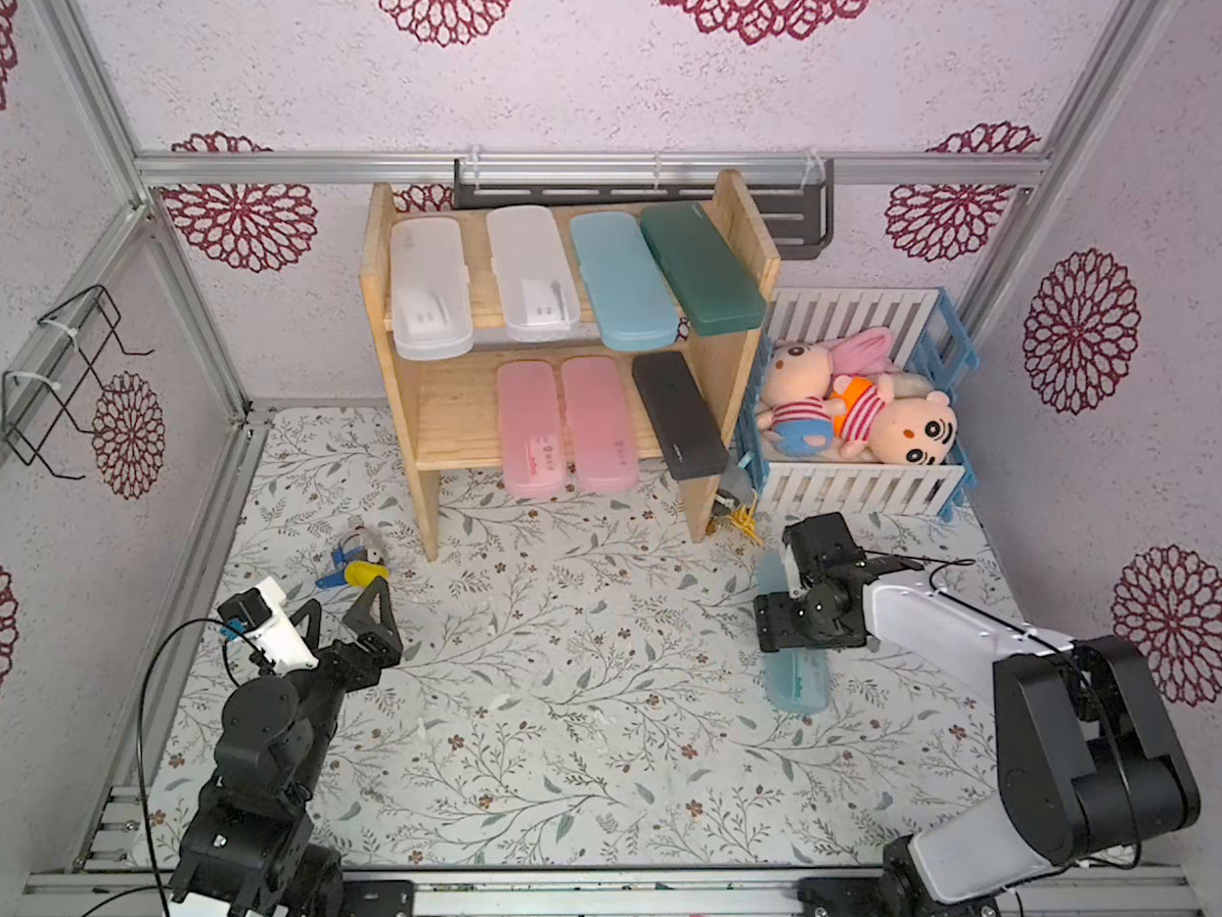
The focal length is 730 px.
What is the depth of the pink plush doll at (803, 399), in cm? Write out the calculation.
Opposite edges: (803, 343), (803, 455)
Actual size ≈ 16.9 cm
Size in the image = 455 − 343 = 112 px
Depth = focal length × actual size / size in the image = 730 × 16.9 / 112 = 110.2 cm
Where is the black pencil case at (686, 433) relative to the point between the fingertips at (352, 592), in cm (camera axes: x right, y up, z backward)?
37.1, 17.2, -13.6
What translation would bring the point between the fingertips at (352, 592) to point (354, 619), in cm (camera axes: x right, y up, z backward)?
2.8, -0.8, 9.7
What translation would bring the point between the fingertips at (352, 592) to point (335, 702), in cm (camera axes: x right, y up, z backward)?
1.0, -8.3, 9.7
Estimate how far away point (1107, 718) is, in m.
0.505
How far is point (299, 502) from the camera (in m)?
1.109
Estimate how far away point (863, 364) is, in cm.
114.6
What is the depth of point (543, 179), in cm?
94.7
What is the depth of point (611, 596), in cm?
100.6
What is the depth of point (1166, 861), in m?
0.795
